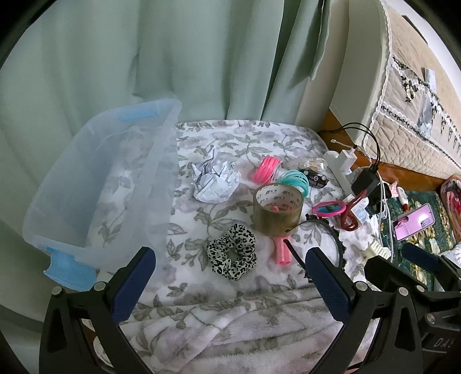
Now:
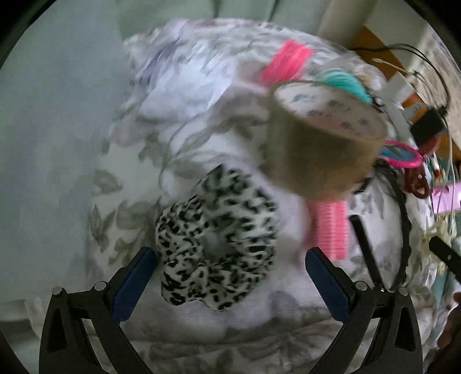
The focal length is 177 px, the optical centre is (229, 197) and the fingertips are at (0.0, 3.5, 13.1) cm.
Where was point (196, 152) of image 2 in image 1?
[222, 218]
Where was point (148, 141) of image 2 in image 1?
[198, 211]
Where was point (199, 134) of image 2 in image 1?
[223, 210]
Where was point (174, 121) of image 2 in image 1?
[211, 203]
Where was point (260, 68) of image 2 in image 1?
[253, 168]
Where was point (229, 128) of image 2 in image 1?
[236, 207]
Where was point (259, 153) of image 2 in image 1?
[250, 219]
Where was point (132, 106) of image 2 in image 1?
[185, 189]
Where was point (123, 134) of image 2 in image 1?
[183, 206]
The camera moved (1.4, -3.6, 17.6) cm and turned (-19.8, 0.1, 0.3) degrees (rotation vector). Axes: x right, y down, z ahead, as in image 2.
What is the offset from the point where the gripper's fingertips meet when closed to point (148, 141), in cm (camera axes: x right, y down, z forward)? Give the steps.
Same point in image 1: (198, 211)
Lens distortion: too large to triangulate
Estimated depth: about 13.9 cm
Right of the camera: about -7.1 cm
Down from the camera: about -4.9 cm
From the fingertips = (right, down, depth) - fingertips = (-7.1, -4.9, 13.9) - (0.0, 3.5, 13.1) = (-7.1, -8.4, 0.8) cm
Between the fingers? no
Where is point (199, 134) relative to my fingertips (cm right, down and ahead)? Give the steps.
Same point in image 1: (223, 210)
Lens distortion: too large to triangulate
Estimated depth: about 14.2 cm
Right of the camera: about -2.6 cm
Down from the camera: about -5.3 cm
From the fingertips = (right, down, depth) - fingertips = (-2.6, -5.3, 14.2) - (0.0, 3.5, 13.1) = (-2.6, -8.8, 1.1) cm
Between the fingers? no
